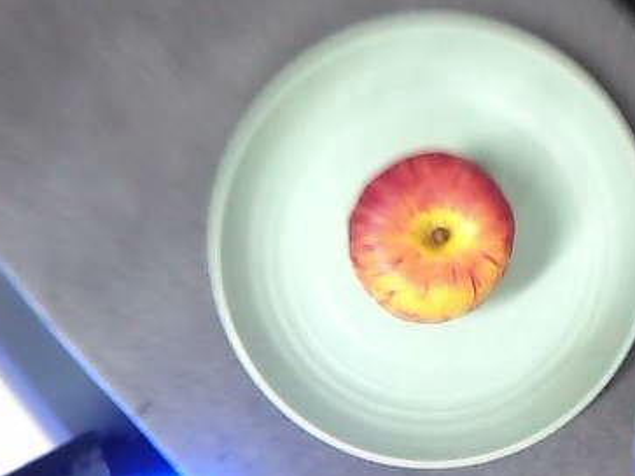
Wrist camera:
> Is the apple more than 9 cm in width? True or false?
False
> Checking: how far is the green plate from my camera right now? Give it in cm. Number only.
36.5
> Distance between the green plate at x=474, y=387 and the apple at x=431, y=224 please
Give it in cm. Number only.
9.2
> Need depth of the apple from the camera. Give it in cm. Number only.
31.0
